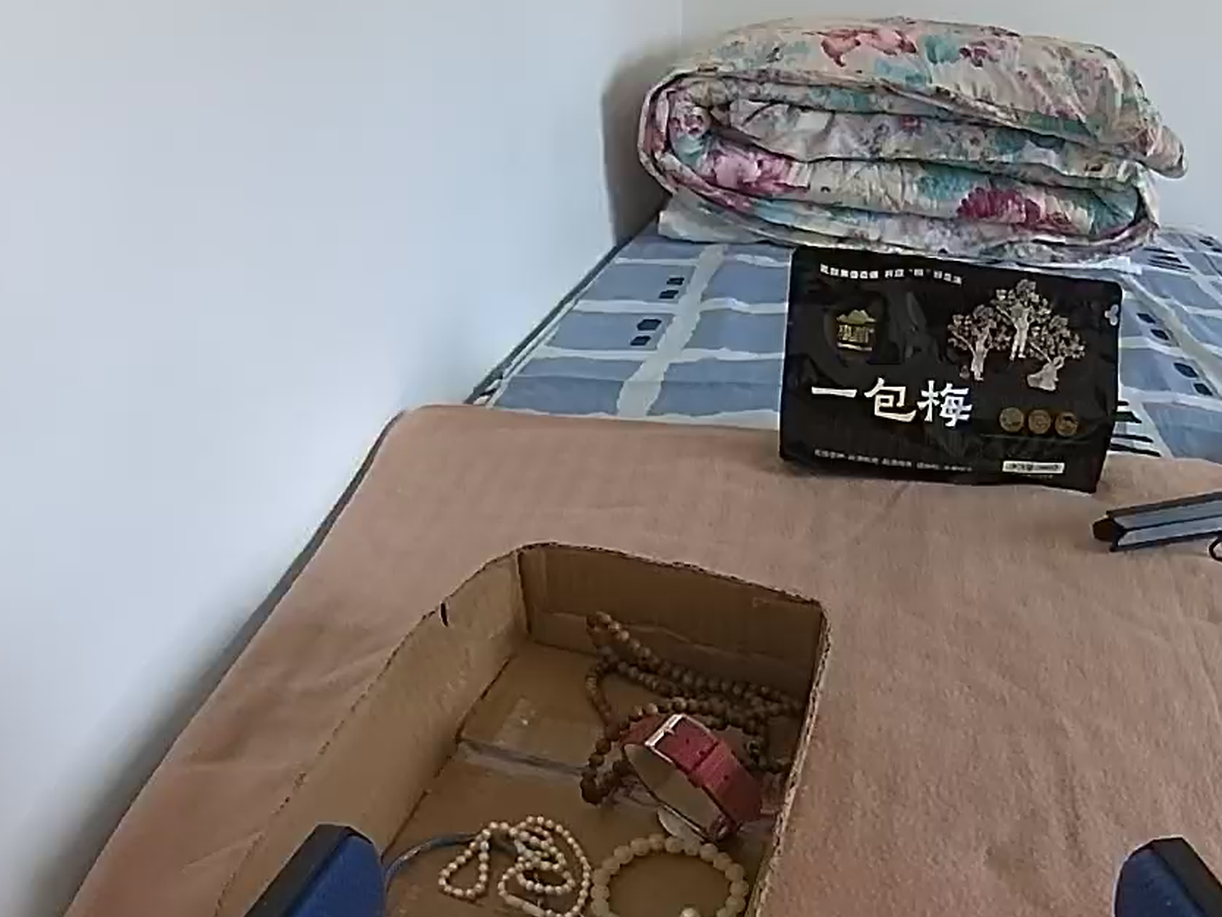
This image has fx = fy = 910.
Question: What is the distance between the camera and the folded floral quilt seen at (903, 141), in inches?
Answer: 42.8 inches

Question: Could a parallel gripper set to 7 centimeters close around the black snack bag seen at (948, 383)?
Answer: No

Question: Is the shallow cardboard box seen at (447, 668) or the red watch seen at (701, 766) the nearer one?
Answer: The red watch

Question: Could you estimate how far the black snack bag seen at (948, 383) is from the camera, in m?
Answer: 0.594 meters

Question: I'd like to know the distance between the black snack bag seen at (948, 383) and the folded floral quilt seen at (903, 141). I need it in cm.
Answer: 67.4 centimeters

